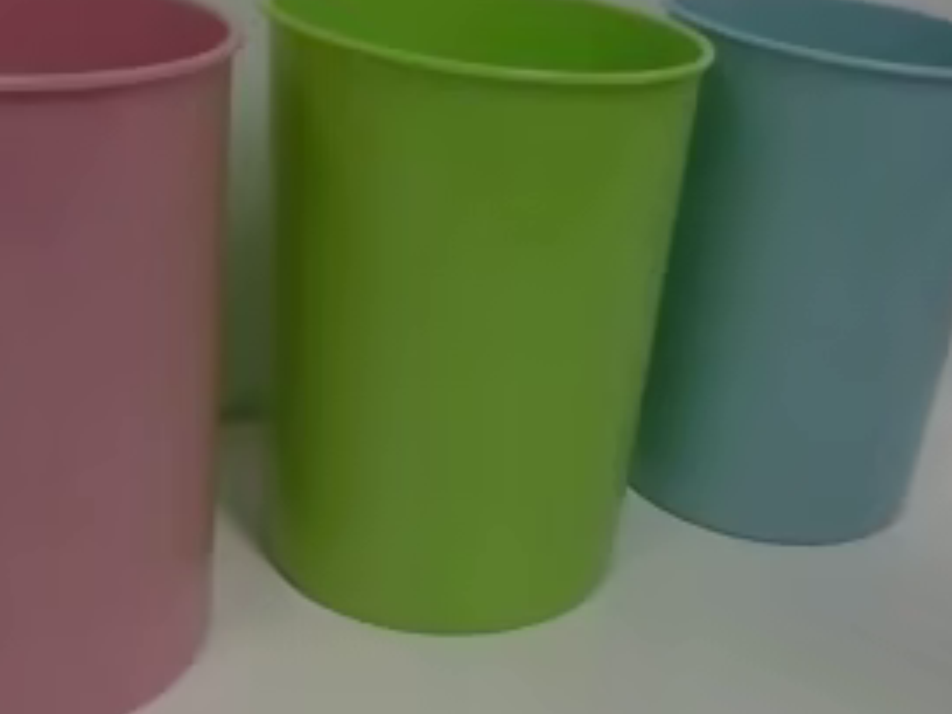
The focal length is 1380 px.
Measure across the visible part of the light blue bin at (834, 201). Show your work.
Actual size ≈ 25.9 cm
Edge pixels: (781, 542), (853, 1)
Size in pixels = √((853 - 781)² + (542 - 1)²) = 546 px
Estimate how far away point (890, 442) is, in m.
0.60
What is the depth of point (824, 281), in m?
0.55
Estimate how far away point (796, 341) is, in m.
0.56
